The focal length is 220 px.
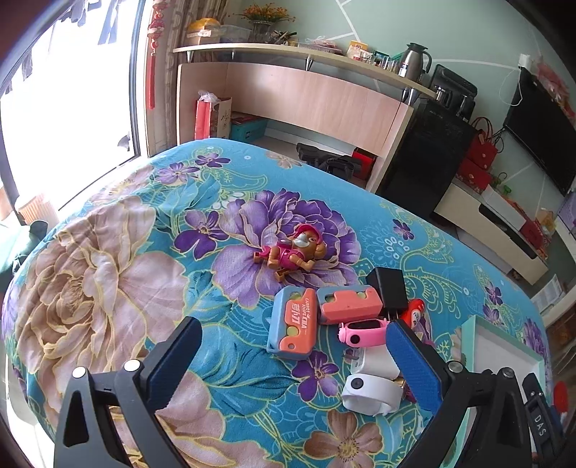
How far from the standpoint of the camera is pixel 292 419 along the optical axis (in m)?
0.14

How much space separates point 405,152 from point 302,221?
1.05 metres

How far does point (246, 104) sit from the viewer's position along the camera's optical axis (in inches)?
50.47

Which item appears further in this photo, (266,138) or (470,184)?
(266,138)

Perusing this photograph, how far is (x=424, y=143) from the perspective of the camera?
2.993 ft

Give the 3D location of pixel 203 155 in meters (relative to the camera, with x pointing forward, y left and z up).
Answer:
(0.379, 0.173, 0.194)

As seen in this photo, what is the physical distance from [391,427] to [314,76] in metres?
1.51

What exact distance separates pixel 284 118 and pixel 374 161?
66.0cm

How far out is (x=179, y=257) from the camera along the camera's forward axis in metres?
0.23

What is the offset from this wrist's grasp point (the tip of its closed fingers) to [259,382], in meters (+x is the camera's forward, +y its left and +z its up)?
(0.030, 0.027, -0.073)

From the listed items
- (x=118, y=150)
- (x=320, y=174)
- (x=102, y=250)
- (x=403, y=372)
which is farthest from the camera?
(x=118, y=150)

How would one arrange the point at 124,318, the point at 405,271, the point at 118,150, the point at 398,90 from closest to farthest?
the point at 124,318, the point at 405,271, the point at 398,90, the point at 118,150

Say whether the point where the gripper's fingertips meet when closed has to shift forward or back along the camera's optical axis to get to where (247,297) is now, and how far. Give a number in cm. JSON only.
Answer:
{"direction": "forward", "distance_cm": 8.4}

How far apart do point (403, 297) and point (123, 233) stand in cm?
34.6

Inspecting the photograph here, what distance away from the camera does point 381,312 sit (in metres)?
0.22

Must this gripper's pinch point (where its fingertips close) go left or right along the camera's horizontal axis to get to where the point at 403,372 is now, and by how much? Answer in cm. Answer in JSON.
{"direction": "right", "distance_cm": 5.2}

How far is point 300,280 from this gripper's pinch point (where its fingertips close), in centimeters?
11.5

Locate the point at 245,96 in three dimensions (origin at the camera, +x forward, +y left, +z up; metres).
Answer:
(1.242, 0.330, 1.109)

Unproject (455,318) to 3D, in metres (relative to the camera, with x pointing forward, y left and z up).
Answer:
(0.250, -0.241, -0.095)

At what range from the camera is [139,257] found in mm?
208

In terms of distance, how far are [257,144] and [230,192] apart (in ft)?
4.42

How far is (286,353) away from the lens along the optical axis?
17.0cm

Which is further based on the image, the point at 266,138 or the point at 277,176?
the point at 266,138

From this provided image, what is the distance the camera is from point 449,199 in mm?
1051

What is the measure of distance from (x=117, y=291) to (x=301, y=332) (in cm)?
19.2

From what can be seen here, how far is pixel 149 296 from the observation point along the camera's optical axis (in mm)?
185

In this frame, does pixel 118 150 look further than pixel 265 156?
Yes
